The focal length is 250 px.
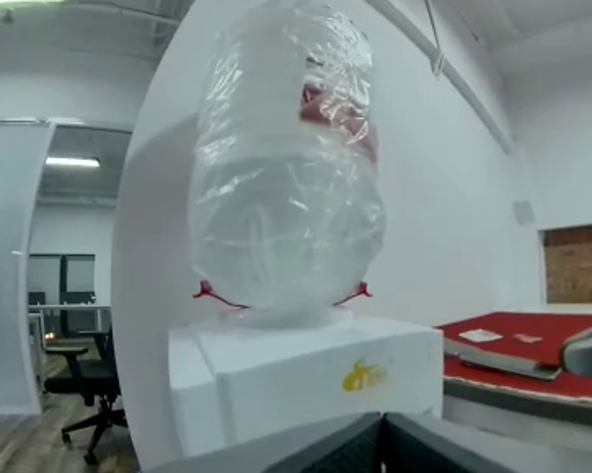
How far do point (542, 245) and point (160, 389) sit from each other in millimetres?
2594

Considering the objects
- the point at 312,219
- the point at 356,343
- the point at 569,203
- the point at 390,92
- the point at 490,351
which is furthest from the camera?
the point at 569,203

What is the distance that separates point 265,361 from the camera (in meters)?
0.15

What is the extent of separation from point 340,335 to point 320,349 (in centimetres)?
4.5

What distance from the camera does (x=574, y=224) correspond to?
45.59 inches

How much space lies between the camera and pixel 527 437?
14.7 centimetres

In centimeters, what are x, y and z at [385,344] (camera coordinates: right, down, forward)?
(7.8, 9.7, 19.6)

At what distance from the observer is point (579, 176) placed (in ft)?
3.73

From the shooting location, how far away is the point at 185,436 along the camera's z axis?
0.386 feet

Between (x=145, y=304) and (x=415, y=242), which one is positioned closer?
(x=145, y=304)

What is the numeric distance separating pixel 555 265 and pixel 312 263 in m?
2.42

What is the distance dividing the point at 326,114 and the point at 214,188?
0.14m

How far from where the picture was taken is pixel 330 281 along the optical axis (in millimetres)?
258

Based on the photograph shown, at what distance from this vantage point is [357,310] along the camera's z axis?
1.866 feet

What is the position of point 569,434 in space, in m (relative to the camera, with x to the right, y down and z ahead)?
(0.299, 0.217, 0.103)

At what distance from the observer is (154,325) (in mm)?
373

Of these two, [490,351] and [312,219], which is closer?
[312,219]

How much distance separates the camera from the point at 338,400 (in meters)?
0.16

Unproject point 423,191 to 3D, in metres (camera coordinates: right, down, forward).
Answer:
(0.433, -0.175, 0.797)

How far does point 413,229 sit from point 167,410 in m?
0.77

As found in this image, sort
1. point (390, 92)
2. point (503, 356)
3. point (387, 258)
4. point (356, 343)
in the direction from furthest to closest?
point (390, 92) > point (387, 258) > point (503, 356) > point (356, 343)

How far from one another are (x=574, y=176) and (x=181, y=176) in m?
2.46

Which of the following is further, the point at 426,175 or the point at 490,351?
the point at 426,175
